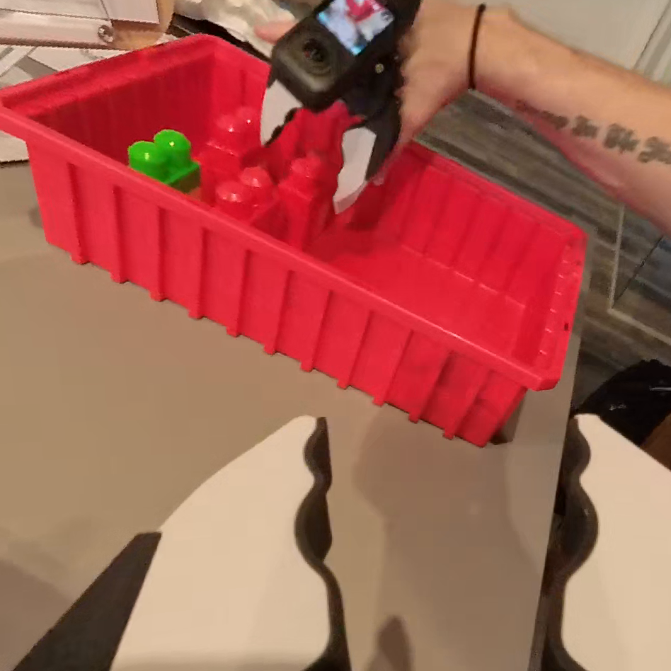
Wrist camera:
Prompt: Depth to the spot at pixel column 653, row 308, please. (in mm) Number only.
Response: 2495

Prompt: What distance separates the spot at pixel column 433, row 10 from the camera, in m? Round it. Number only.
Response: 0.49

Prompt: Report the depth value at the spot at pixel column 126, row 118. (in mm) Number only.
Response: 571

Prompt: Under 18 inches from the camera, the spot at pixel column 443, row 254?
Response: no

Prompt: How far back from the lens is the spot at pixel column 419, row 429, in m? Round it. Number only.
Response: 0.46

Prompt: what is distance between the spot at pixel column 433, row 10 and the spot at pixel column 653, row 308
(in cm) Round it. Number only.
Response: 245

